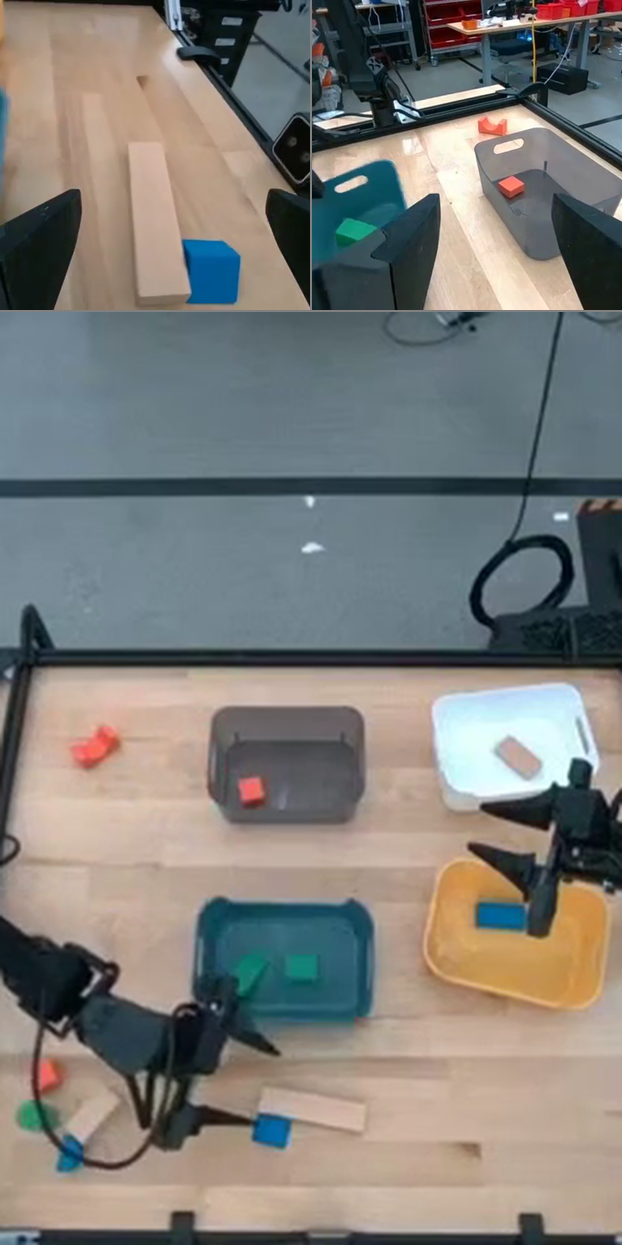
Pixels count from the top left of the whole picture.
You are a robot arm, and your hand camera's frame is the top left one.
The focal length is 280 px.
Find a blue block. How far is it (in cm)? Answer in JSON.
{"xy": [210, 271], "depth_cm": 16.0}
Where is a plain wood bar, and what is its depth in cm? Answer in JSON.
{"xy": [154, 221], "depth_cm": 18.0}
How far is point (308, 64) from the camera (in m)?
2.256
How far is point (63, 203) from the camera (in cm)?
9.2
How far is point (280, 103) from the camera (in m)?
1.827
